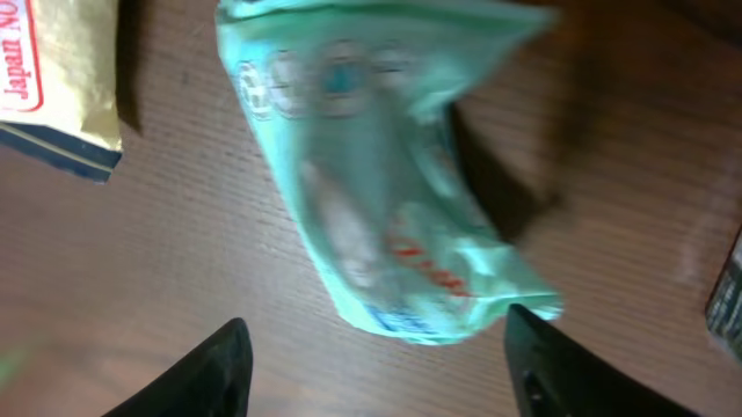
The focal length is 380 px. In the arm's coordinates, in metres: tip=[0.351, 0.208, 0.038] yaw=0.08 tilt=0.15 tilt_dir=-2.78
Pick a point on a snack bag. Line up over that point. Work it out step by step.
Snack bag: at (349, 70)
Spot straight below the gripper: (370, 324)
Offset right in the picture: about -0.005 m
Offset up in the picture: about 0.064 m
Picture right, in the arm's axes = (cos(yaw), sin(yaw)) = (cos(0.08), sin(0.08)) = (0.997, 0.080)
Picture up, in the arm's axes = (-sin(yaw), cos(yaw)) = (-0.080, 0.997)
Move = offset right * picture right + offset up * picture up = -0.005 * (0.997, 0.080) + 0.064 * (-0.080, 0.997) = (-0.010, 0.063) m
New position = tip + move = (0.351, 0.208) + (-0.010, 0.063) = (0.341, 0.271) m
Length of the move = sqrt((-0.010)^2 + 0.063^2) = 0.064 m
Lined up already (within 0.02 m)? 0.064 >= 0.02, so no
